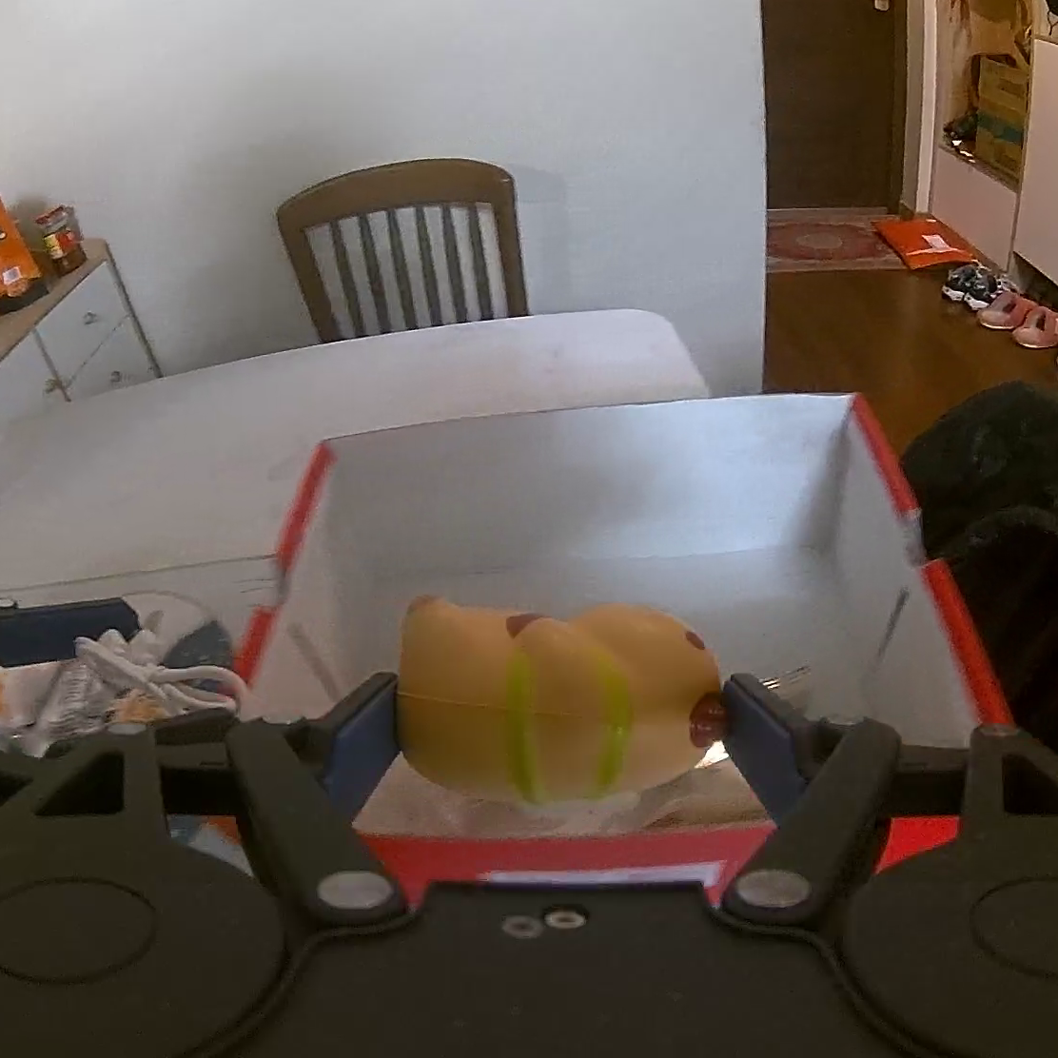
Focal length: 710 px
### gripper aperture needed for the yellow toy (mm)?
34 millimeters

### I'd like the real length of the yellow toy, please. (in mm)
56 millimeters

